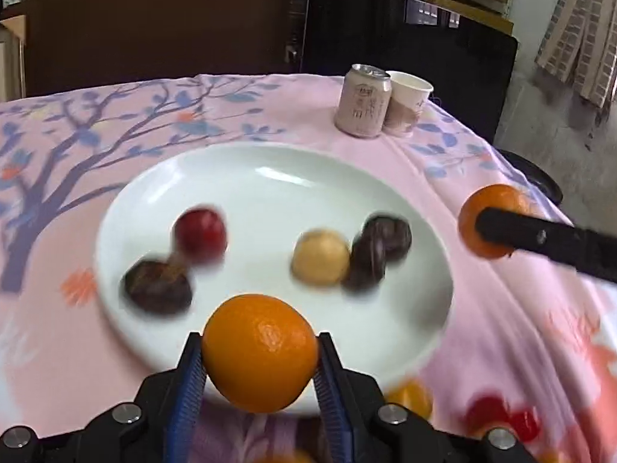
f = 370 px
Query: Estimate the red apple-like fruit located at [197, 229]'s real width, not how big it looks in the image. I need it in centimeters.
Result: Roughly 3.6 cm.
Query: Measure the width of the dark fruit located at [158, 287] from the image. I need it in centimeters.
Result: Approximately 4.3 cm.
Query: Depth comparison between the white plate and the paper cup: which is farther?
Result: Probably the paper cup.
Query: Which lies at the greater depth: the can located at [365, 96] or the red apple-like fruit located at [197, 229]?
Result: The farther one is the can.
